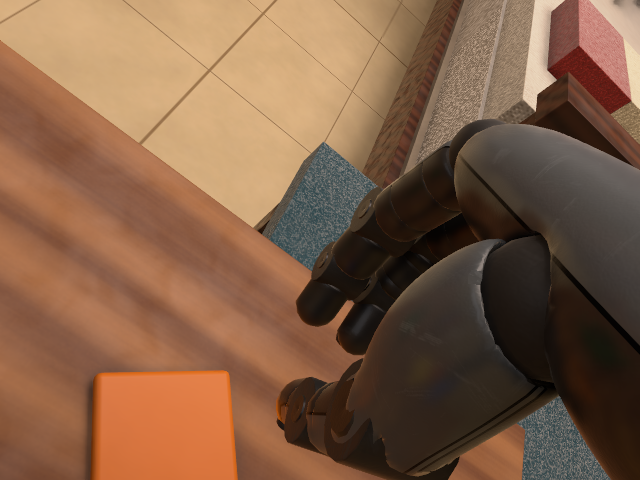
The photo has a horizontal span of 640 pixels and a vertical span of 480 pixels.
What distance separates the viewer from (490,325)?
3.34 inches

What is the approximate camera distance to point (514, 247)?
87mm

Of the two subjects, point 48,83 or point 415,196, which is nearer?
point 415,196

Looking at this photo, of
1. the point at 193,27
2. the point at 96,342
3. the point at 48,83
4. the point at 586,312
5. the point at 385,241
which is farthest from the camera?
the point at 193,27

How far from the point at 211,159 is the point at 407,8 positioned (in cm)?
158.0

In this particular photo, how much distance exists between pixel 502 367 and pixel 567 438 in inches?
42.05

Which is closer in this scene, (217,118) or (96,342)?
(96,342)

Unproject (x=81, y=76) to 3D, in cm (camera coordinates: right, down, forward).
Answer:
(-60.1, -41.2, 132.3)

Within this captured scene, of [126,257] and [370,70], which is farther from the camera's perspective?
[370,70]

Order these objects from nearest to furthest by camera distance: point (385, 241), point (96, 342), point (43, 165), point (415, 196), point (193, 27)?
1. point (415, 196)
2. point (385, 241)
3. point (96, 342)
4. point (43, 165)
5. point (193, 27)

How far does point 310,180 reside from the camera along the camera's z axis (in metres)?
0.896

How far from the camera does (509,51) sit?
1.260 m

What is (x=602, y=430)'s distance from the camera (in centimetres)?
6.4

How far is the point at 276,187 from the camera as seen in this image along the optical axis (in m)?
1.538

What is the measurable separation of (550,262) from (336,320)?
0.302m

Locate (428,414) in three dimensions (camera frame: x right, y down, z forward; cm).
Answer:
(1.9, 3.1, 9.3)

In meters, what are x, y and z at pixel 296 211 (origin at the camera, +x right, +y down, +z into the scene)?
(-0.038, -0.046, 0.846)

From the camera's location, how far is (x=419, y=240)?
0.583ft

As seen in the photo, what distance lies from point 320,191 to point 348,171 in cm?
9.3

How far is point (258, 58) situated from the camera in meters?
1.743

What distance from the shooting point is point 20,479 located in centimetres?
23.5

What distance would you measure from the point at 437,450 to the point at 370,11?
2455mm
